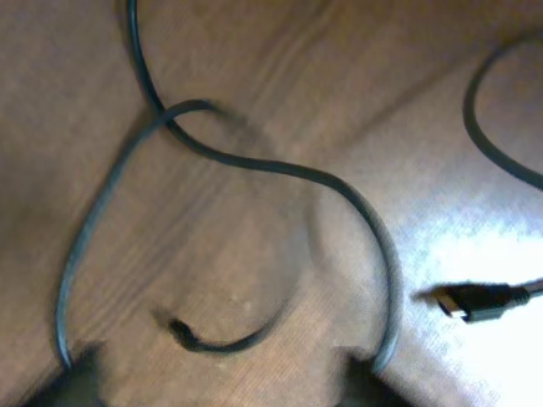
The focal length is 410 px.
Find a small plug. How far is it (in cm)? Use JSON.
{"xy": [472, 303], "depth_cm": 23.5}
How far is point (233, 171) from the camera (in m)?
0.237
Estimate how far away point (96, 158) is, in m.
0.238
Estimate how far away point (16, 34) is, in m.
0.234
